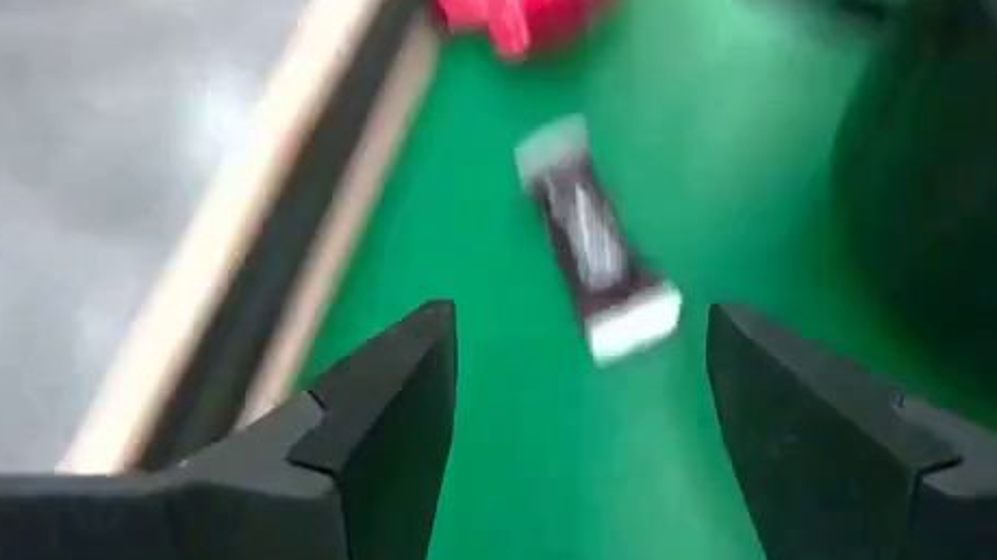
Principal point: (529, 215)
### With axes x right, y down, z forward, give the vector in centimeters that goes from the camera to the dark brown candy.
(2.3, 1.0, 24.6)

